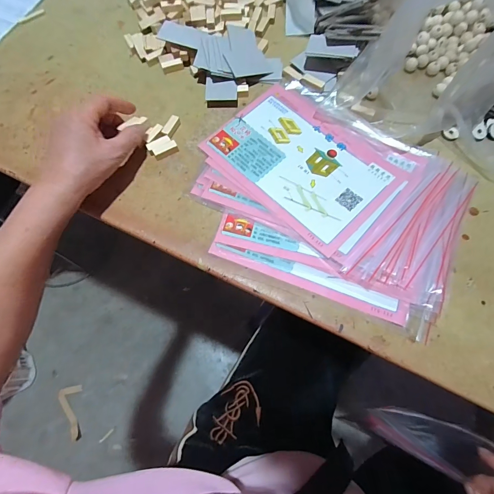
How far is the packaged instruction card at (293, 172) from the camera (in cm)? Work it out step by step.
Edges: (248, 105), (381, 213)
True span ≈ 20.5 cm
Span in pixels = √((381 - 248)² + (213 - 105)²) = 171 px
Focal length ≈ 320 px
Depth = focal length × true span / span in pixels = 320 × 20.5 / 171 = 38.4 cm
